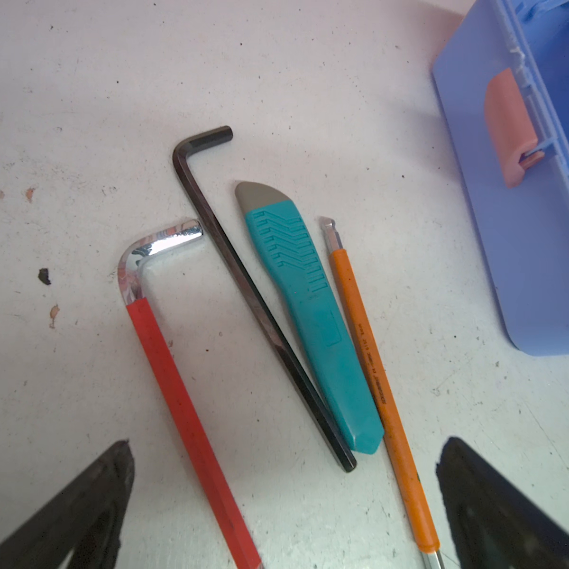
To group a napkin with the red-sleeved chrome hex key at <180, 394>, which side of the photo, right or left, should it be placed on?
Left
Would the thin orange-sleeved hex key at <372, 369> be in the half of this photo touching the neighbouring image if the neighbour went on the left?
No
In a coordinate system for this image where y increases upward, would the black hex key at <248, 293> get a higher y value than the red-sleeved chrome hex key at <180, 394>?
Yes
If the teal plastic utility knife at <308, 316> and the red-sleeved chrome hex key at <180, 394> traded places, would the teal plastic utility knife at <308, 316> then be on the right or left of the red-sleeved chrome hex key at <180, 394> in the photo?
Left
